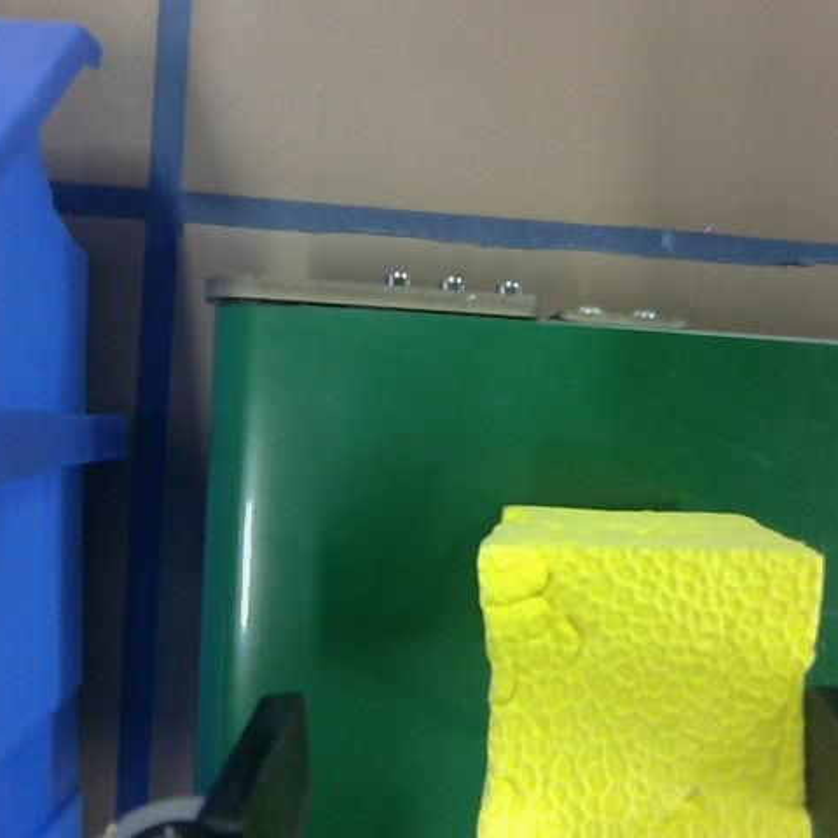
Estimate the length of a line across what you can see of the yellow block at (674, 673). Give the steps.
Physical size ≈ 5.6 cm
Edge pixels: (488, 672), (806, 674)
Apparent size = √((806 - 488)² + (674 - 672)²) = 318 px
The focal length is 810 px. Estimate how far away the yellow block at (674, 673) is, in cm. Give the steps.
Depth = focal length × physical size / apparent size = 810 × 5.6 / 318 = 14.3 cm
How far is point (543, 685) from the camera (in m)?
0.147
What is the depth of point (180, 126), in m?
0.256
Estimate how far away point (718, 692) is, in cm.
14.4
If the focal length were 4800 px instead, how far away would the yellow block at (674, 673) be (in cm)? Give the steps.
Depth = focal length × physical size / apparent size = 4800 × 5.6 / 318 = 84.5 cm
